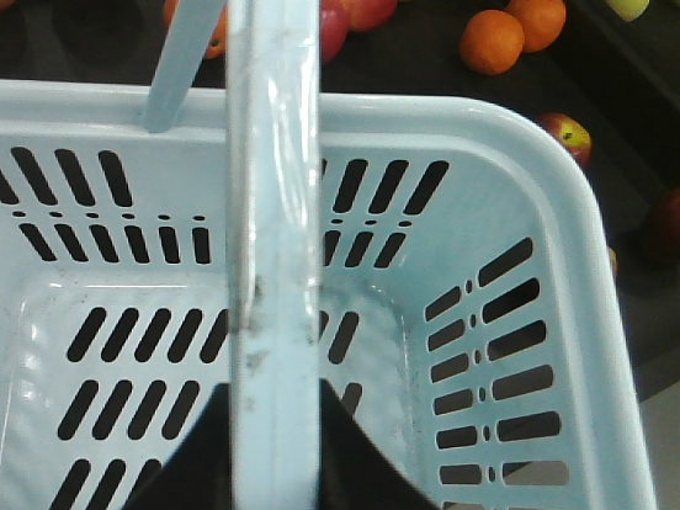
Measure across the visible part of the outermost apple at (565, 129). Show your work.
Actual size ≈ 5.8 cm
Opposite edges: (548, 112), (589, 154)
Apparent size = √((589 - 548)² + (154 - 112)²) = 59 px
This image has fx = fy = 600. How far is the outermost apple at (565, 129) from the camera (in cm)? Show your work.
Distance = focal length · actual size / apparent size = 600 · 5.8 / 59 = 59.0 cm
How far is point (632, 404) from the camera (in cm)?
19.3
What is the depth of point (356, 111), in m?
0.225
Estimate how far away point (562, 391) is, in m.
0.214
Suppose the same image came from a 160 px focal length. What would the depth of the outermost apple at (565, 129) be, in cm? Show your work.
Distance = focal length · actual size / apparent size = 160 · 5.8 / 59 = 15.7 cm
